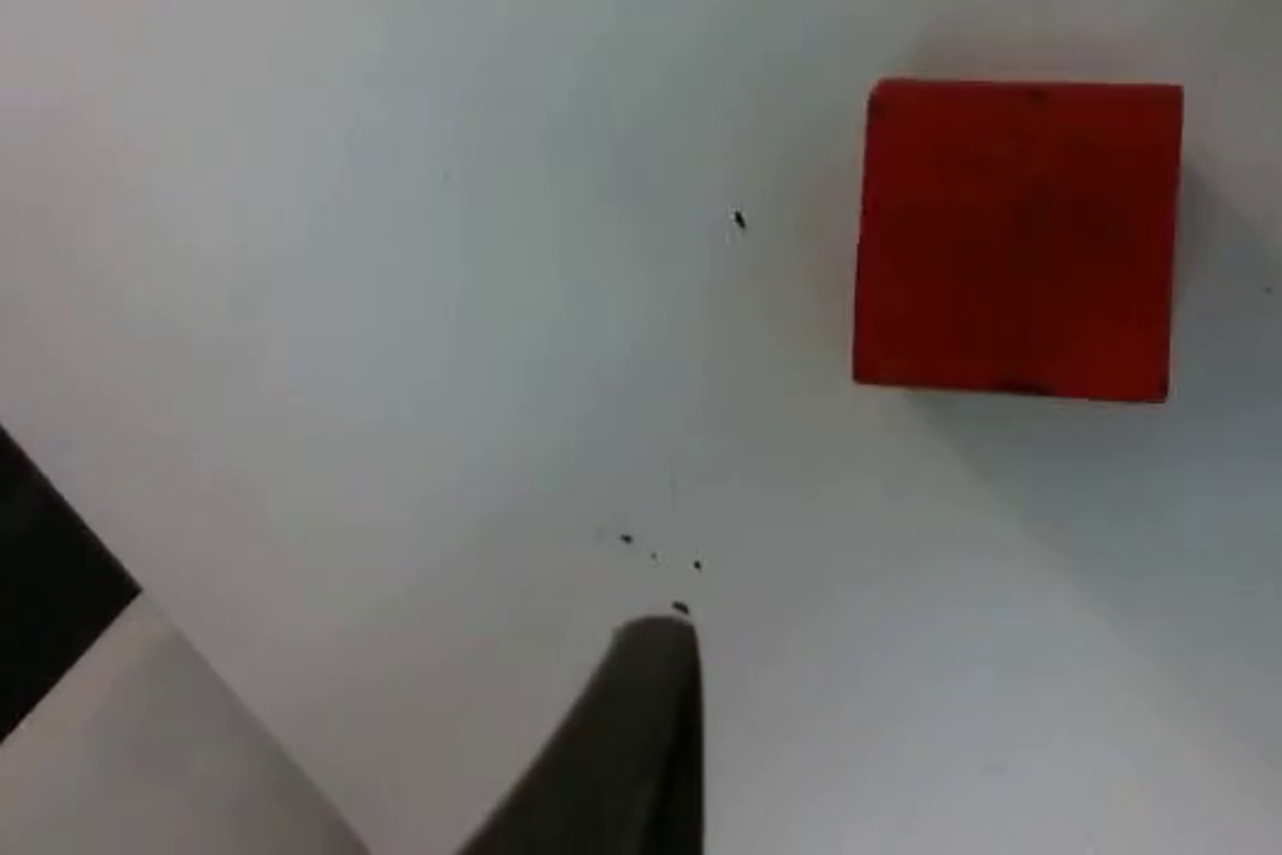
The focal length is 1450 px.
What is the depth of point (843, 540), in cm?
27.5
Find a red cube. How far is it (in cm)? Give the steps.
Location: (1020, 199)
Edges: (861, 229), (1173, 245)
Apparent size = √((1173 - 861)² + (245 - 229)²) = 312 px
Actual size ≈ 4.6 cm
Depth = focal length × actual size / apparent size = 1450 × 4.6 / 312 = 21.4 cm
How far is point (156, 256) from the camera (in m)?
0.303
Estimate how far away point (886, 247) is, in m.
0.223
